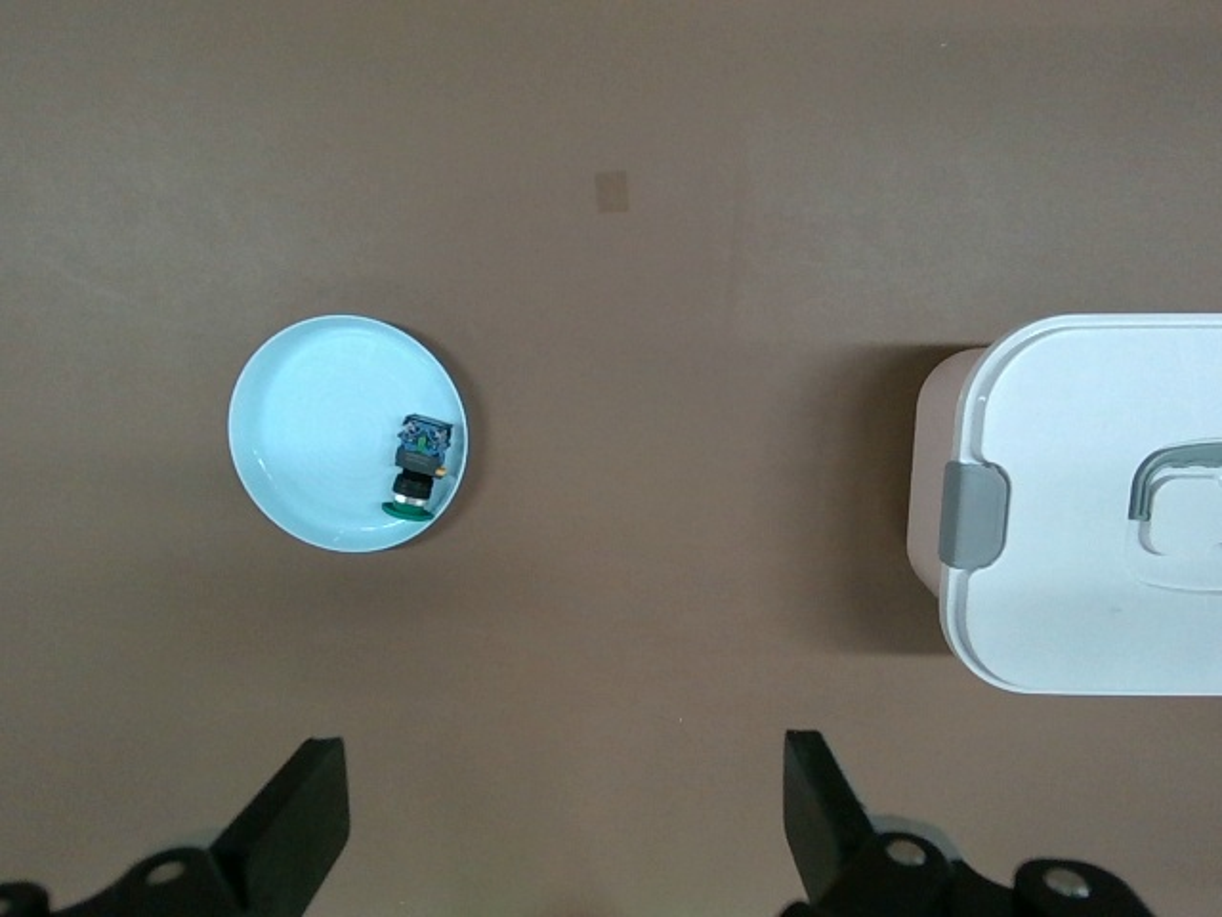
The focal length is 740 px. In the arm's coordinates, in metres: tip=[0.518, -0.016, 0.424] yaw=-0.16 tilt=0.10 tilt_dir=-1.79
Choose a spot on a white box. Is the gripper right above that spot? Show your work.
White box: at (1089, 501)
Spot straight below the gripper: (607, 443)
Offset right in the image ≈ 0.292 m
Offset up in the image ≈ -0.017 m
Image right, in the arm's axes = (cos(yaw), sin(yaw)) = (cos(-0.16), sin(-0.16)) = (0.987, -0.159)
Image up, in the arm's axes = (-sin(yaw), cos(yaw)) = (0.159, 0.987)
Move = offset right * image right + offset up * image up = 0.292 * (0.987, -0.159) + (-0.017) * (0.159, 0.987) = (0.286, -0.063) m
Target = tip + move = (0.518, -0.016) + (0.286, -0.063) = (0.804, -0.079) m
Length of the move = sqrt(0.286^2 + (-0.063)^2) = 0.293 m
Lined up (within 0.02 m)? 0.293 >= 0.02, so no
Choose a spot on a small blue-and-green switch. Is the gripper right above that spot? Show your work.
Small blue-and-green switch: at (422, 461)
Spot straight below the gripper: (607, 443)
Offset right in the image ≈ -0.138 m
Offset up in the image ≈ -0.006 m
Image right, in the arm's axes = (cos(yaw), sin(yaw)) = (cos(-0.16), sin(-0.16)) = (0.987, -0.159)
Image up, in the arm's axes = (-sin(yaw), cos(yaw)) = (0.159, 0.987)
Move = offset right * image right + offset up * image up = -0.138 * (0.987, -0.159) + (-0.006) * (0.159, 0.987) = (-0.137, 0.016) m
Target = tip + move = (0.518, -0.016) + (-0.137, 0.016) = (0.381, 0.000) m
Length of the move = sqrt((-0.137)^2 + 0.016^2) = 0.138 m
Lined up (within 0.02 m)? 0.138 >= 0.02, so no
